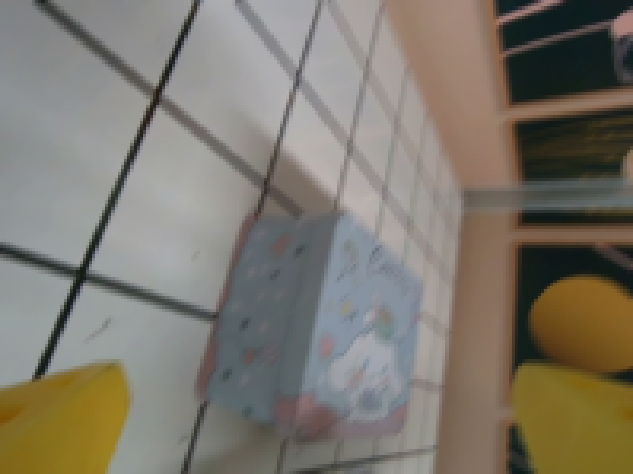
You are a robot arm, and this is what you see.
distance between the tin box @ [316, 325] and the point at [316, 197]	6.3 inches
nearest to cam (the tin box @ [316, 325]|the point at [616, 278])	The tin box @ [316, 325]
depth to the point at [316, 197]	13.5 inches
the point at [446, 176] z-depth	28.3 inches
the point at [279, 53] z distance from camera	11.6 inches
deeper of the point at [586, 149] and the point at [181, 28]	The point at [586, 149]
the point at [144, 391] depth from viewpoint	8.0 inches
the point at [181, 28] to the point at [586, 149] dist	28.0 inches
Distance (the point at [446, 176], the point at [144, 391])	25.3 inches
